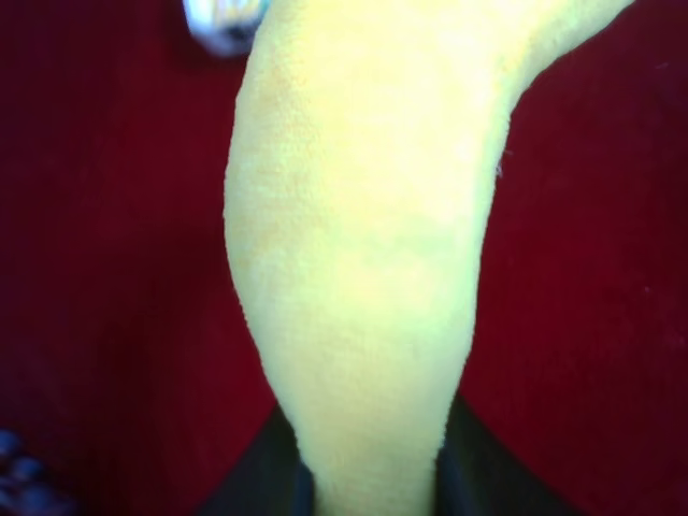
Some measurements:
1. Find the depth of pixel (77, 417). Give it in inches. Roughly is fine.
Roughly 13 inches from the viewpoint.
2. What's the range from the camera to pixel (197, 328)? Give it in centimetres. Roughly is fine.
It's about 32 centimetres away.
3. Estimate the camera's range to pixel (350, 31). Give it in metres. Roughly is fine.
The camera is 0.10 metres from pixel (350, 31).
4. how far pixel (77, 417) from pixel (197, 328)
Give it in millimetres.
That's roughly 74 millimetres.
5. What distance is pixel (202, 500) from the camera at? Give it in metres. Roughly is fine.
It's 0.08 metres away.
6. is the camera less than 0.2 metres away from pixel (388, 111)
yes
